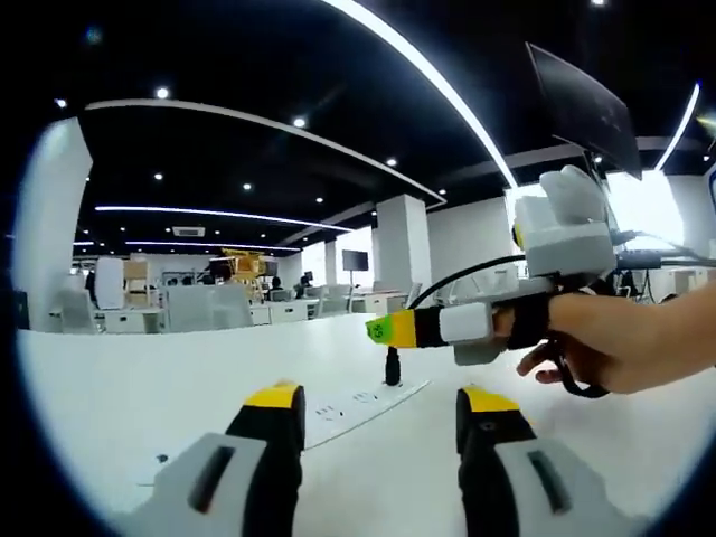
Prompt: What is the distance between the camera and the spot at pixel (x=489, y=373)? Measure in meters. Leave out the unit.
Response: 0.237

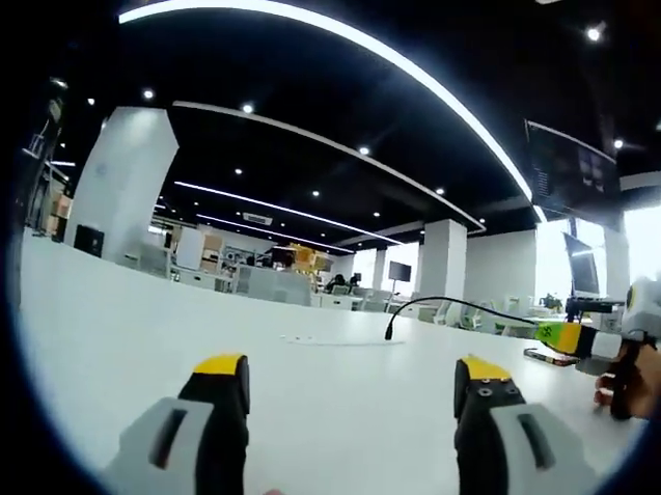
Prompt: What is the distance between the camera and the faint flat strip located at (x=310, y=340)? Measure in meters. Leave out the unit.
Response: 0.410

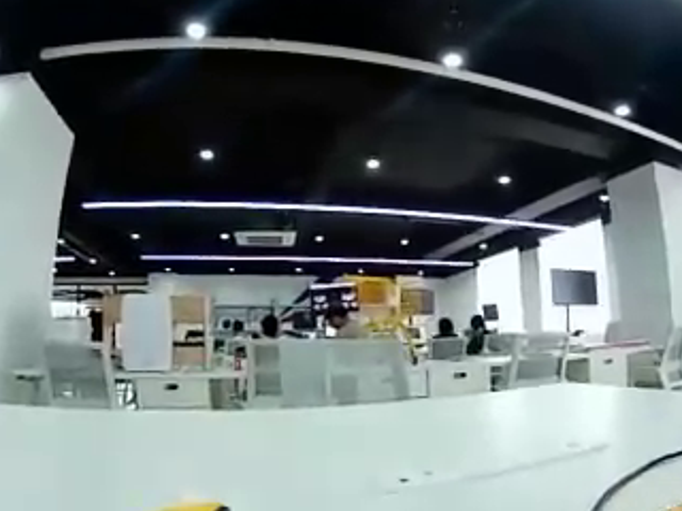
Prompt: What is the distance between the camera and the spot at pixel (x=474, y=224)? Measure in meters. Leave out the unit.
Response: 5.529

